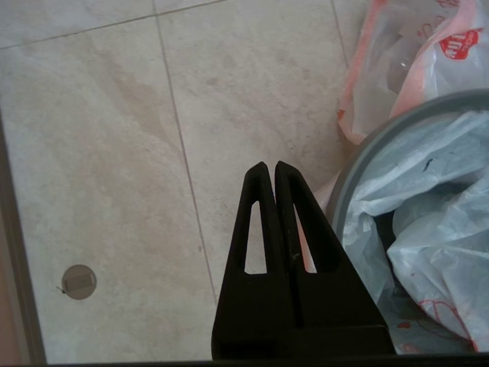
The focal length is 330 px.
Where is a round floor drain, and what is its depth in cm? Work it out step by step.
Pixel: (78, 279)
Edges: (61, 282), (96, 282)
Size in the image = 96 - 61 = 35 px
True size ≈ 6.2 cm
Distance = focal length · true size / size in the image = 330 · 6.2 / 35 = 58.5 cm
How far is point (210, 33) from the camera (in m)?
0.589
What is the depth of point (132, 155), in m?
0.586
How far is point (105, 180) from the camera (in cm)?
58.7
